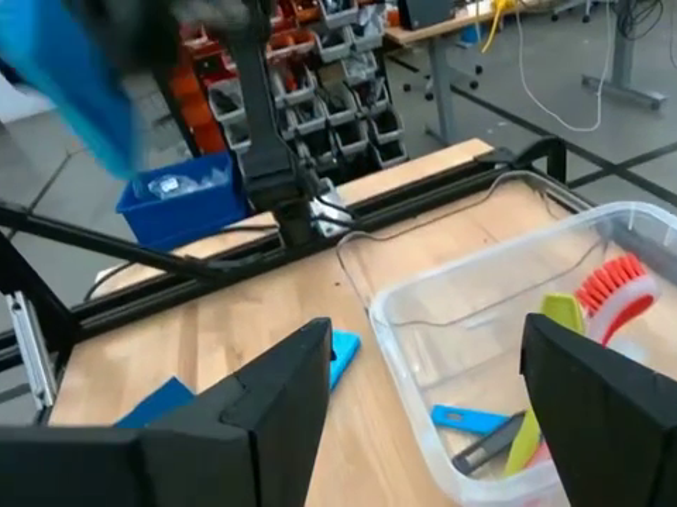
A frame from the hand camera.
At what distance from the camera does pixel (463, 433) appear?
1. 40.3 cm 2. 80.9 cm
1.

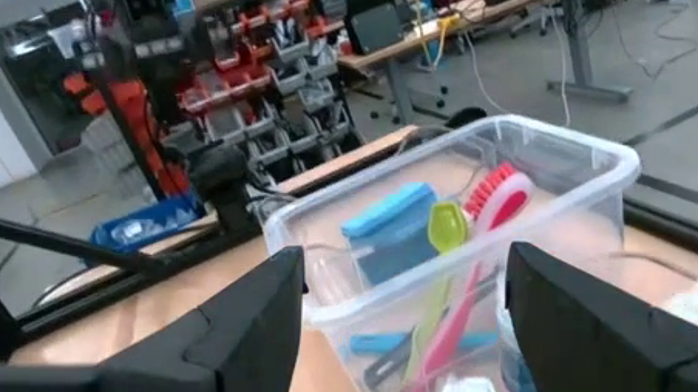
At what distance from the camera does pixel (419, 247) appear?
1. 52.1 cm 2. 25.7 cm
1.

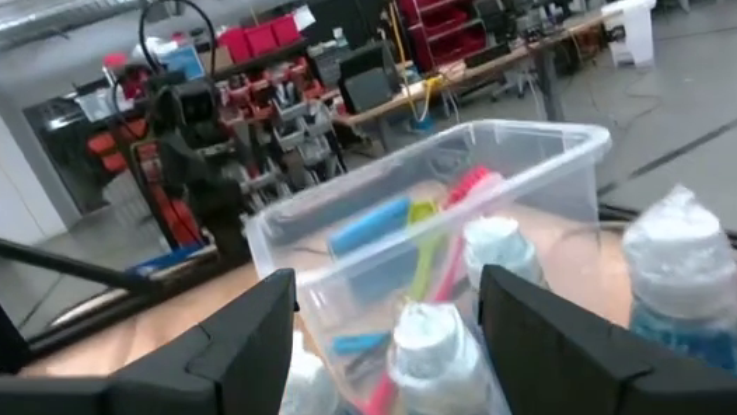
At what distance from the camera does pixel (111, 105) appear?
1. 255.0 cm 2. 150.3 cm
1.

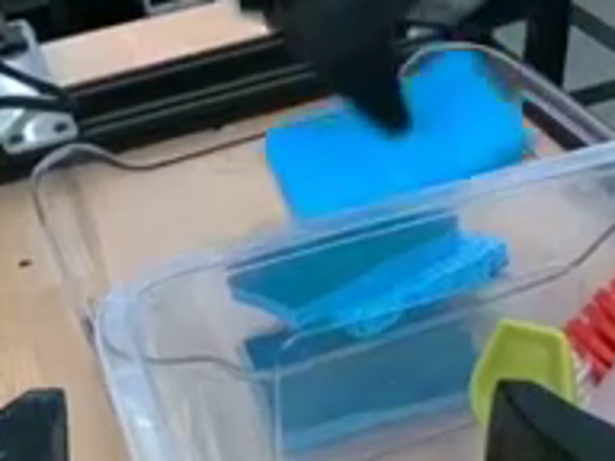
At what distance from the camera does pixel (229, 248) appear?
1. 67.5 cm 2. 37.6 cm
2.

